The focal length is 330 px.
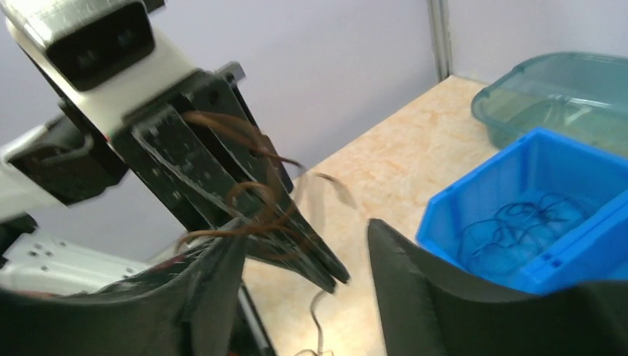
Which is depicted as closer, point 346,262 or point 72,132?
point 72,132

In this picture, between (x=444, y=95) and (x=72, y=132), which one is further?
(x=444, y=95)

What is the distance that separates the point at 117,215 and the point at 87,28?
64.4 cm

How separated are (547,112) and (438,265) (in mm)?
712

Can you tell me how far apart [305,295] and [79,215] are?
47.0 centimetres

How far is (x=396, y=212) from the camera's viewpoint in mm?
594

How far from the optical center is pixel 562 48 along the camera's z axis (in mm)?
622

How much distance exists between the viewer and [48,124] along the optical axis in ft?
0.871

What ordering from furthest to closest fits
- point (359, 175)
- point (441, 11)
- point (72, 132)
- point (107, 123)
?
1. point (441, 11)
2. point (359, 175)
3. point (72, 132)
4. point (107, 123)

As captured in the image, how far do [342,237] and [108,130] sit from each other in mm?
482

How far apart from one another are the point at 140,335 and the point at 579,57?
79.8 centimetres

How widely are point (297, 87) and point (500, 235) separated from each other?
49.5 cm

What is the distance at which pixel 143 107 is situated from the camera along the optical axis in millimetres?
163

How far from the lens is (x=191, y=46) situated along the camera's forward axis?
602 mm

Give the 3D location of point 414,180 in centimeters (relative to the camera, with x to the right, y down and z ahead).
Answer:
(19.6, 0.5, 63.8)

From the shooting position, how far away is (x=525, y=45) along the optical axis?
26.70 inches

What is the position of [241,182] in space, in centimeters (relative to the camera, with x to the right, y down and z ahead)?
(-3.7, 0.2, 17.0)

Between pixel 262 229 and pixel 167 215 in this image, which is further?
pixel 167 215

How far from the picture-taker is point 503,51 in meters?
0.728

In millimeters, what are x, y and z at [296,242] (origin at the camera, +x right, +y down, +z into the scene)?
(-9, 32, 165)

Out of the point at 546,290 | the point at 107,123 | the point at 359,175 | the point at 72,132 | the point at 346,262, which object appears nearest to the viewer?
the point at 107,123

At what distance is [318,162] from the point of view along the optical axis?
848mm

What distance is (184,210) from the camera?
0.614 ft
